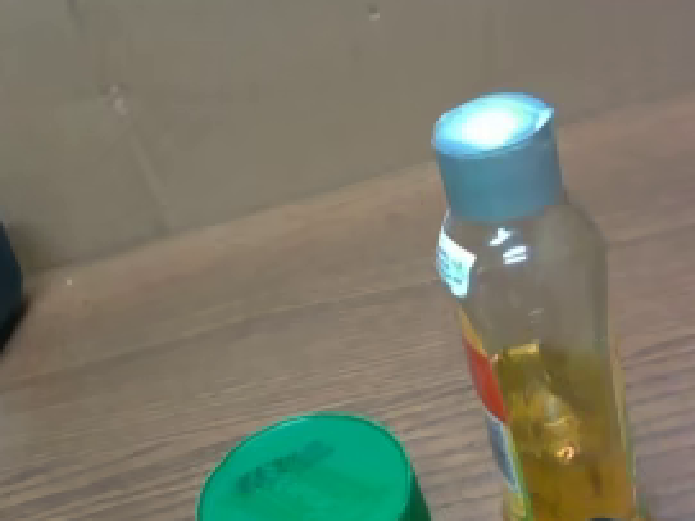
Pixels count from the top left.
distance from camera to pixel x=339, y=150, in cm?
62 centimetres
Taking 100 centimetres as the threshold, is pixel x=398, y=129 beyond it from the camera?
no
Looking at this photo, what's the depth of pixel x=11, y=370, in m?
0.52 metres
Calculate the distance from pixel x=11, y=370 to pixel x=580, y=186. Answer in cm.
38 centimetres
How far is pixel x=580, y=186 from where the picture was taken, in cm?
53 centimetres
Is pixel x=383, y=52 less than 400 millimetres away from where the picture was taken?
no
